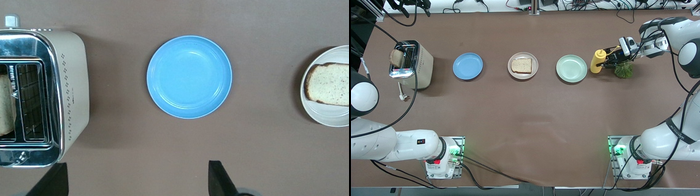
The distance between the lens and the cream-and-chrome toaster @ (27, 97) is 42.1 centimeters.
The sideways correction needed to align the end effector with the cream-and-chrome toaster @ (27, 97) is 21.6 centimeters to the left.
